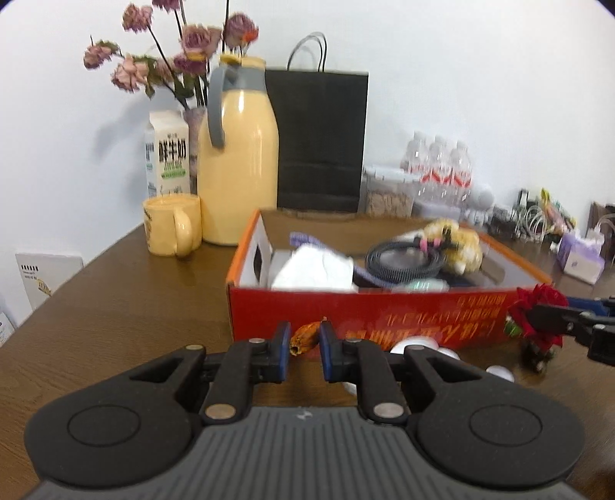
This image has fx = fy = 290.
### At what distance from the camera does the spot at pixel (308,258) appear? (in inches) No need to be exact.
11 in

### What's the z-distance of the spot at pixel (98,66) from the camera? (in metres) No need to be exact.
0.38 m

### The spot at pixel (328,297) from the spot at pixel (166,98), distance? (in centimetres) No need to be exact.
67 cm

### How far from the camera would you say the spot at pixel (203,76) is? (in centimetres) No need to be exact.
43 cm

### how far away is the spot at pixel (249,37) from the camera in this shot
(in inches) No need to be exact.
14 in

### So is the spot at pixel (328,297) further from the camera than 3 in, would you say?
Yes

